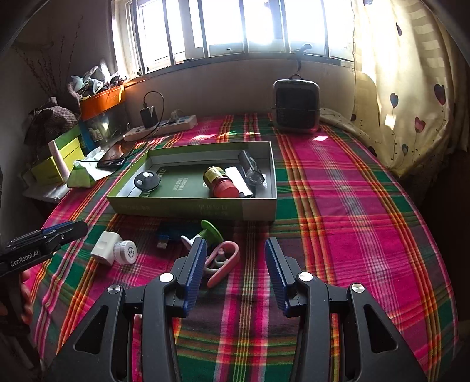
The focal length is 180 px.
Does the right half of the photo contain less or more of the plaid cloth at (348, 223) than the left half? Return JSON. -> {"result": "more"}
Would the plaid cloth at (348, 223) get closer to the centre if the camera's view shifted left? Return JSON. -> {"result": "no"}
